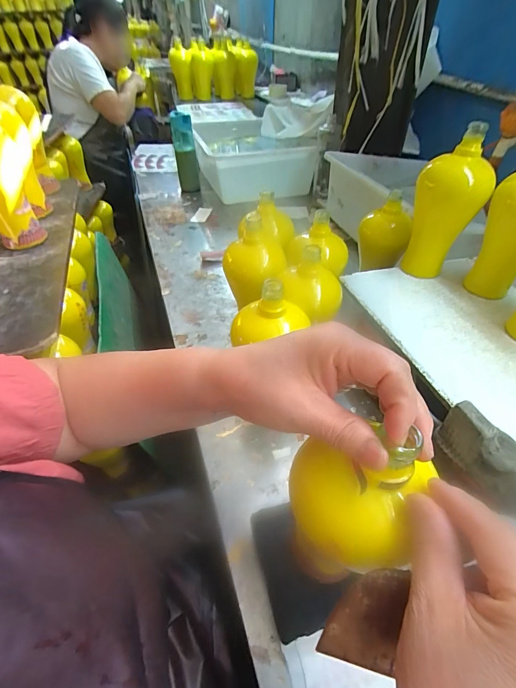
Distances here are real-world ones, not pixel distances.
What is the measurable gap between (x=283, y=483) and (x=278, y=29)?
7.130 ft

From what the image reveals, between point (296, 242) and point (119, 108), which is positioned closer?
point (296, 242)

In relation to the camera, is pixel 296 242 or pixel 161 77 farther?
pixel 161 77

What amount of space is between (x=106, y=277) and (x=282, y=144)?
71.7cm

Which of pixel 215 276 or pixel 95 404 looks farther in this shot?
pixel 215 276

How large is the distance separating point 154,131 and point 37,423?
1.61 m

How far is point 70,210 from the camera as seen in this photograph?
2.313ft

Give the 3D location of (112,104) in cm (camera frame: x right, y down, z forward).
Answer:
(-52.9, -85.4, 137.8)

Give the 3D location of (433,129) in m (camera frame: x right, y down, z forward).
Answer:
(0.562, -0.656, 1.122)

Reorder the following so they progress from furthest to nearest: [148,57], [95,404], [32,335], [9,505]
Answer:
1. [148,57]
2. [32,335]
3. [95,404]
4. [9,505]

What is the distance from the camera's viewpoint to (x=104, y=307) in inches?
28.57

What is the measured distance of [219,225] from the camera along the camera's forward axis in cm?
103.5

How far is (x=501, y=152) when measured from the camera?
2.019 feet

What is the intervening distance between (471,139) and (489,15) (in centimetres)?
83.2

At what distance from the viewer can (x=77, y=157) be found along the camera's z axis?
1.26 m

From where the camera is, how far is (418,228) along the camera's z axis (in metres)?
0.57

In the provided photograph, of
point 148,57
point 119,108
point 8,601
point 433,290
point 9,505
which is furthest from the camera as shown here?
point 148,57

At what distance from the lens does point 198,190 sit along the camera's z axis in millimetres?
1197

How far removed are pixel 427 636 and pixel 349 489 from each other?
0.07 m

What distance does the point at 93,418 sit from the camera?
0.30 metres

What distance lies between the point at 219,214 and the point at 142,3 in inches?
69.64

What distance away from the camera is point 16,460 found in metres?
0.26

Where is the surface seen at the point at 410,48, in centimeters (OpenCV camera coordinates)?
(34.1, -63.1, 80.7)
